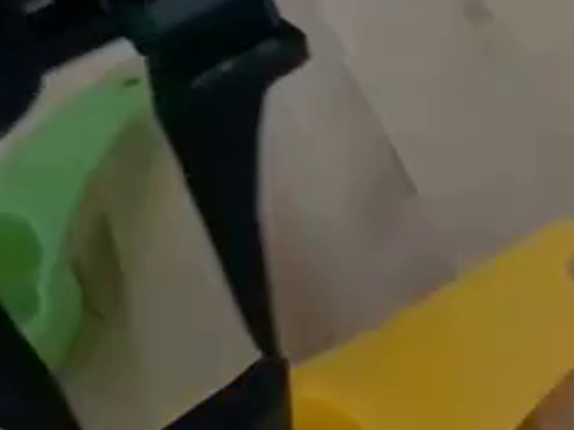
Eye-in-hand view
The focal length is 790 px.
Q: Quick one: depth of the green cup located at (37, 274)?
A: 9.0 inches
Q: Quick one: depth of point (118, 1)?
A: 5.6 inches
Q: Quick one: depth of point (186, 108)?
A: 6.0 inches
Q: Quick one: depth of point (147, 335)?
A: 9.0 inches
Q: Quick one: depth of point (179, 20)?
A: 5.6 inches
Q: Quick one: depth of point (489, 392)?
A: 6.2 inches
